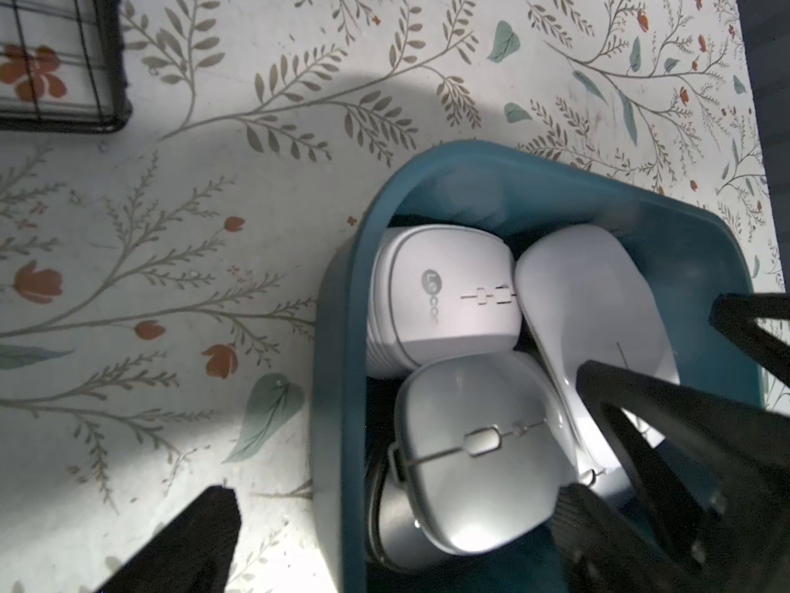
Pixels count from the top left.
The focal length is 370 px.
[request] Please tell me how far I should go up or down in the gripper's own frame to center on the logo seen at (x=432, y=281).
A. up: 2.9 cm
B. down: 2.9 cm
[reply] A.
[request] how far till the fingertips are even with the logo seen at (x=432, y=281)
A. 3.9 cm
B. 10.1 cm
C. 6.3 cm
[reply] C.
[request] Exercise: find the lateral displacement from the fingertips to the grey-white mouse seen at (x=482, y=449).
A. left: 3.0 cm
B. right: 3.0 cm
[reply] B.
